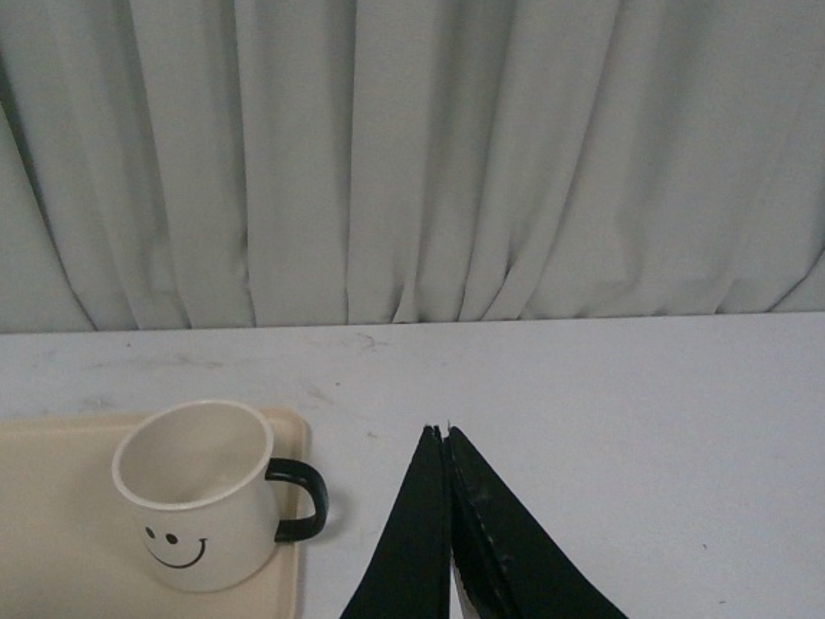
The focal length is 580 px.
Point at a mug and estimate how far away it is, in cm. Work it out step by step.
Pixel: (193, 468)
Edge pixels: (185, 403), (256, 570)
Size in pixels = √((256 − 185)² + (570 − 403)²) = 181 px
Real size ≈ 11.7 cm
Depth = focal length × real size ÷ size in pixels = 580 × 11.7 ÷ 181 = 37.5 cm
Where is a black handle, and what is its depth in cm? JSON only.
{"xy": [300, 474], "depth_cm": 34.9}
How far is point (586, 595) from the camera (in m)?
0.063
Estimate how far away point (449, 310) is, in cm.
63.9
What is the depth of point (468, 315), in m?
0.644
